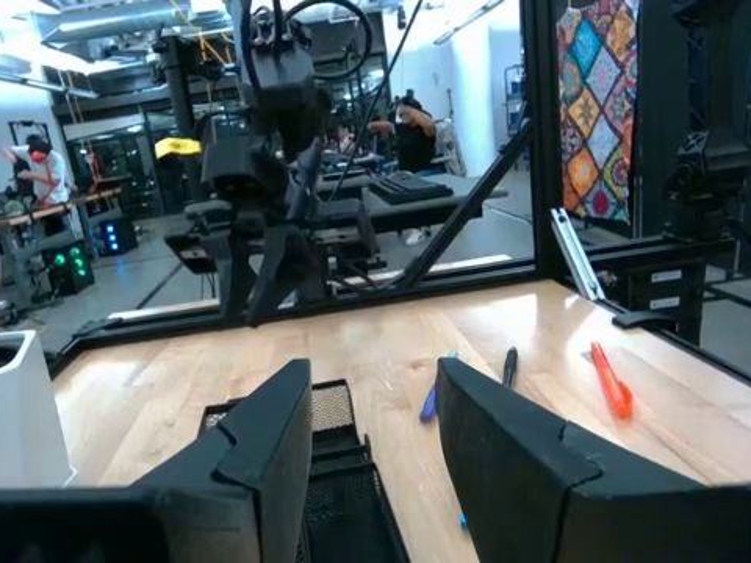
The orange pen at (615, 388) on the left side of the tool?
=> no
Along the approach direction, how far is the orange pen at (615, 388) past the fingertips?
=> 11.2 inches
